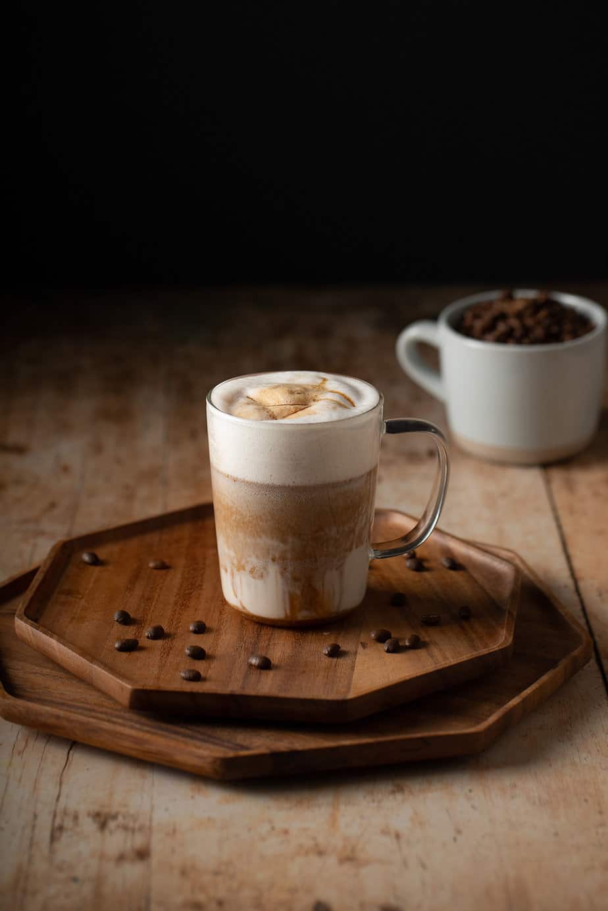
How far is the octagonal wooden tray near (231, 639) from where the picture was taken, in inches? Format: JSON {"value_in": 26.6}
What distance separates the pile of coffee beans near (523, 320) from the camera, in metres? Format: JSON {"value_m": 0.929}
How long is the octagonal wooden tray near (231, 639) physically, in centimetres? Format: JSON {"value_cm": 22.1}
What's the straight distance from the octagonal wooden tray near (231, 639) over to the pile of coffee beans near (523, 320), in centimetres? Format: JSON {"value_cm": 34.5}
